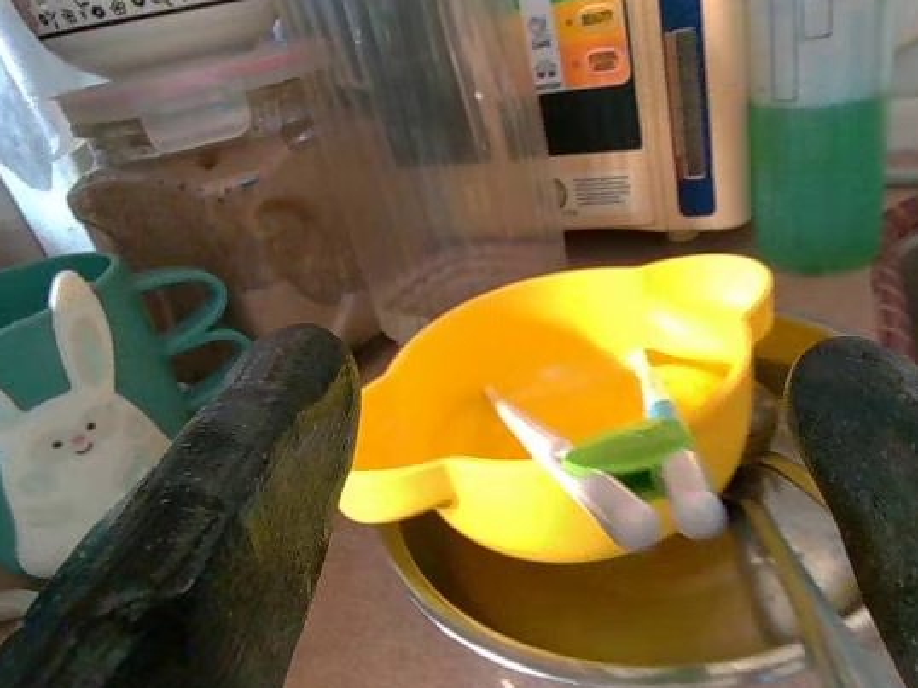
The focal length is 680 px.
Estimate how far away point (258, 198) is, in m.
0.262
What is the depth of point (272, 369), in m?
0.082
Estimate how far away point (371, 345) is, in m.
0.319
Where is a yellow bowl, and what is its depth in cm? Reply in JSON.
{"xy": [545, 340], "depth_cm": 24.1}
